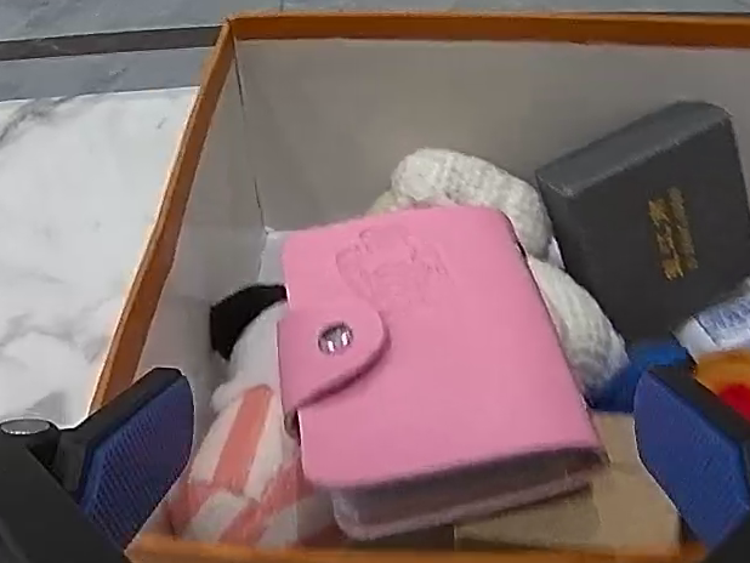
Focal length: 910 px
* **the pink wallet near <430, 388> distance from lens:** 23 centimetres
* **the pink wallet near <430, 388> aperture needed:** 7 centimetres
